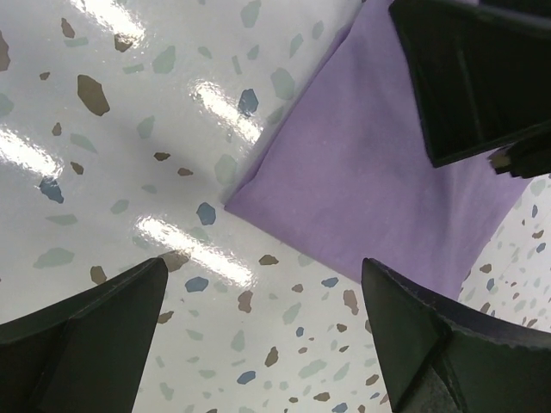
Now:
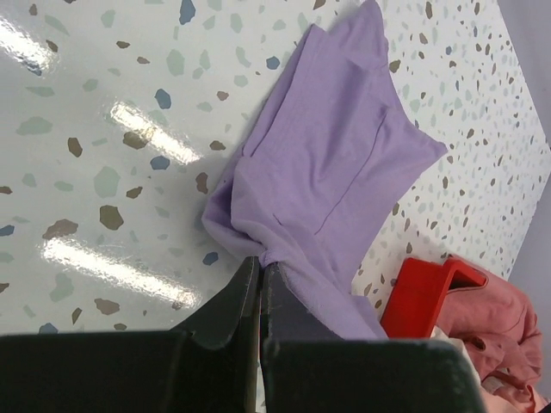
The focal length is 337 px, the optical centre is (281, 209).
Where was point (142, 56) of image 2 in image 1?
[184, 166]
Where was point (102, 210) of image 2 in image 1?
hidden
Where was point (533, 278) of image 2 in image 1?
out of view
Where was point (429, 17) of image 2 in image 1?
out of view
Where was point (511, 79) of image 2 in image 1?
out of view
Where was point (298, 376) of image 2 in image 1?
on the gripper
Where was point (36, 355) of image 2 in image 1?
on the gripper
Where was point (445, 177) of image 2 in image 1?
out of view
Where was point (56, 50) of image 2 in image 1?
[81, 172]
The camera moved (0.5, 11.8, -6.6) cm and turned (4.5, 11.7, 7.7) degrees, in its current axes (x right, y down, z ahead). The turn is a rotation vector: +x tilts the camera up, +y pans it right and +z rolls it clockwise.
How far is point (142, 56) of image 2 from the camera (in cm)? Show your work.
In image 1: (184, 166)
Lens distortion: small
Without the rotation = (184, 166) rotated by (-4.5, -11.7, -7.7) degrees = (101, 209)
Parallax in y = 209 - 56 = 153 px
Pixels from centre = 209 - 209 = 0 px
Depth = (focal length * move down - pixels from centre * move ahead) / parallax = (337 * 11.8 - 0 * (-6.6)) / 153 = (3976.6 - 0) / 153 = 3976.6 / 153 = 26.0 cm
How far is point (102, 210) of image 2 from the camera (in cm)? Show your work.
In image 1: hidden, so can't triangulate
Estimated depth ≈ 25.7 cm
